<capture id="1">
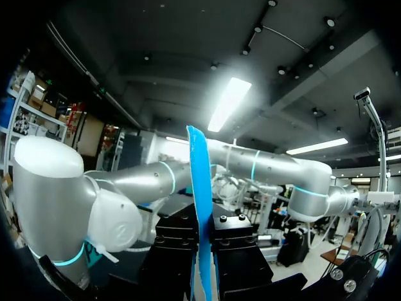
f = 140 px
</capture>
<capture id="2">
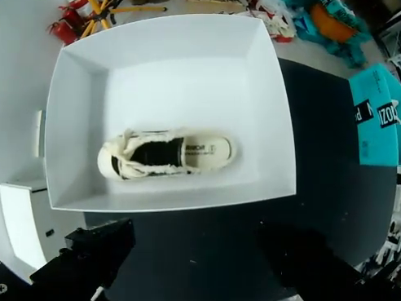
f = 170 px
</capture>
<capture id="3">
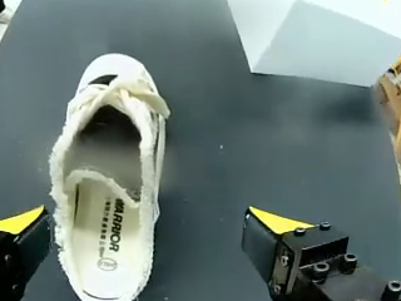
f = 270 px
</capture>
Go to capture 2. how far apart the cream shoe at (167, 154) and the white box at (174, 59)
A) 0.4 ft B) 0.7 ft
B)
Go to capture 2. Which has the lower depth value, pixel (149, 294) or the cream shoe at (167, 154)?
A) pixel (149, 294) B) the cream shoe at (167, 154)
B)
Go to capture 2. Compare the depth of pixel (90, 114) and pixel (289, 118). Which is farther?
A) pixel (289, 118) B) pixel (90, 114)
B)
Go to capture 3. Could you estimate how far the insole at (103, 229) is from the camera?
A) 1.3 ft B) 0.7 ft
B)
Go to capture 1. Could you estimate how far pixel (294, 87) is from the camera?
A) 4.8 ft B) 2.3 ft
A)
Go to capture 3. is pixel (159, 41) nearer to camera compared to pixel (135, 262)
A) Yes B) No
B)
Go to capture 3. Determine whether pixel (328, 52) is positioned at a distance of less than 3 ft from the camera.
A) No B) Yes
B)
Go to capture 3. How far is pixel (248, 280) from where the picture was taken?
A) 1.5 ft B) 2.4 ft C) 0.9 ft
C)
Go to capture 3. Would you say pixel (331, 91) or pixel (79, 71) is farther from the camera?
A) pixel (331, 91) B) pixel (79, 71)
A)
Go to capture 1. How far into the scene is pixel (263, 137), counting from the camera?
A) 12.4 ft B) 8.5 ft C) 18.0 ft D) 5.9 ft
A)
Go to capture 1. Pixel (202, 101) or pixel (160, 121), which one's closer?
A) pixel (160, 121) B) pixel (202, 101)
B)
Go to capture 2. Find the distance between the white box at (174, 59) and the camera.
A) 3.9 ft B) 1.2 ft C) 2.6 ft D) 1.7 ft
B)
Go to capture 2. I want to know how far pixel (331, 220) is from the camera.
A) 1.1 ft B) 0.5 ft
A)
